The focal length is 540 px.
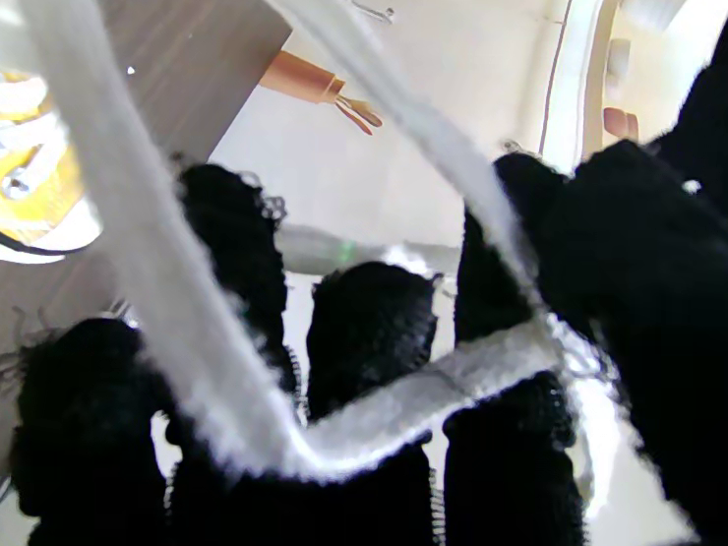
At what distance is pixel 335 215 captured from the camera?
1.543 feet

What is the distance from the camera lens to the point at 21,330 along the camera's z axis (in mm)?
288

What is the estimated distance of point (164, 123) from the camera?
0.35m

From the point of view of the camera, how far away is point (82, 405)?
0.08 m

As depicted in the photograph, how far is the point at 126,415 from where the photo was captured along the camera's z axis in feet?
0.27

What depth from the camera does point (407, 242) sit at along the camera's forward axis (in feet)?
1.54

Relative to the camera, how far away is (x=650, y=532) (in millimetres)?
404

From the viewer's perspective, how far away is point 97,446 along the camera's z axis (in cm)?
8.1

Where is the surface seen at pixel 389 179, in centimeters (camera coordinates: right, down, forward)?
(2.1, -8.3, 48.6)

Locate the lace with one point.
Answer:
[149,239]
